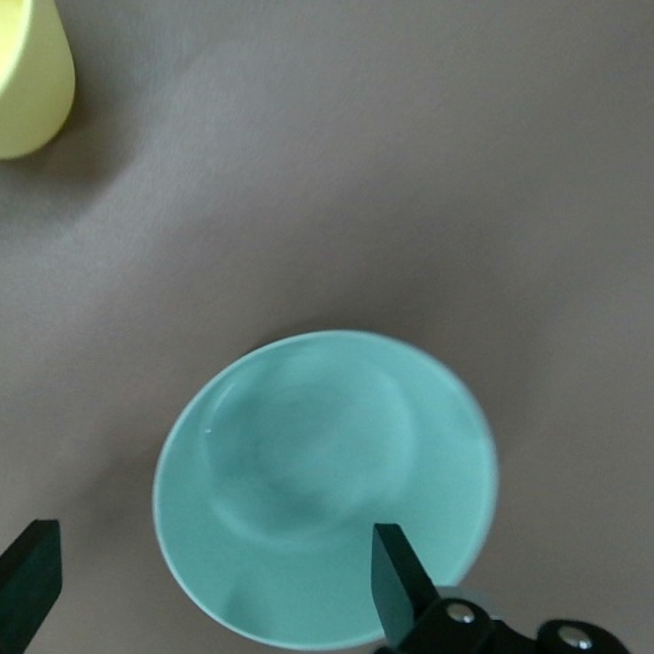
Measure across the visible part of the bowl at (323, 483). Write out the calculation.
True size ≈ 13.3 cm
Edges: (184, 589), (465, 387)
Size in the image = √((465 − 184)² + (589 − 387)²) = 346 px
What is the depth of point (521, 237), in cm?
21.7
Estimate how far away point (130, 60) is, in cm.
19.0
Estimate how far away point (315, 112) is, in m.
0.199
